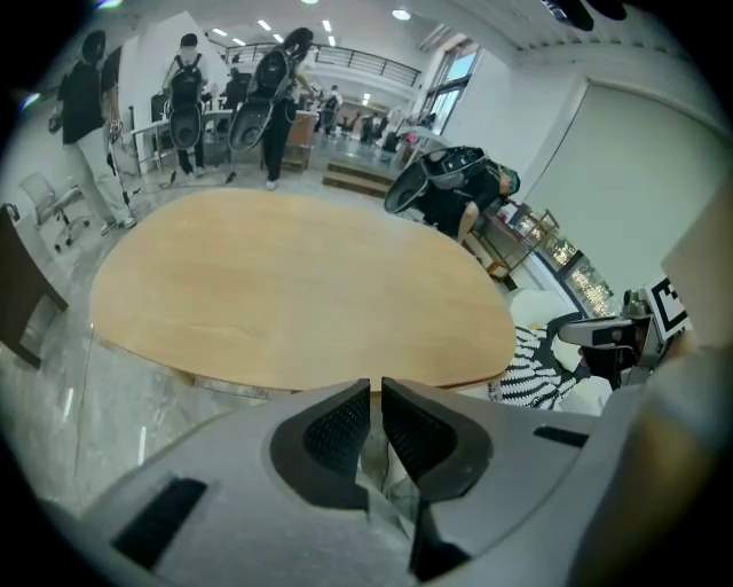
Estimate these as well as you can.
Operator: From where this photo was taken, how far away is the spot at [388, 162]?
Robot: 104.4 inches or so.
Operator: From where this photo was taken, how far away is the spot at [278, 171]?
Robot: 57.1 inches or so.
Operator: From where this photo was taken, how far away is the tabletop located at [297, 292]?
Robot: 9.4 inches or so.
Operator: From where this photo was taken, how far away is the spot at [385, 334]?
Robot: 9.4 inches or so.
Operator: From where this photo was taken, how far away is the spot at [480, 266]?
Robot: 19.3 inches or so.
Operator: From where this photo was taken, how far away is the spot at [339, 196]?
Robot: 63.3 inches or so.
